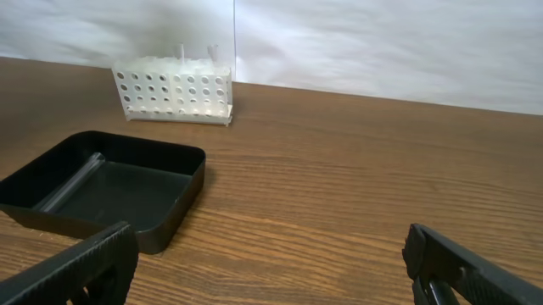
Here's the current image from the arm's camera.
- Answer right or left: which side of the gripper is the black tray at pixel (108, 178) on in the image?
- Left.
- Along the gripper's pointing axis, does a displacement of 10 cm leave the fingertips short of the plane level with the black tray at pixel (108, 178)? Yes or no?
- Yes.
- hey, quick one: which side does the white perforated rack at pixel (174, 89) need to scoot toward to be centred horizontally in the picture?
- Right.
- On the screen, to get to the white perforated rack at pixel (174, 89), which vertical direction does the black tray at pixel (108, 178) need to take?
- Up.
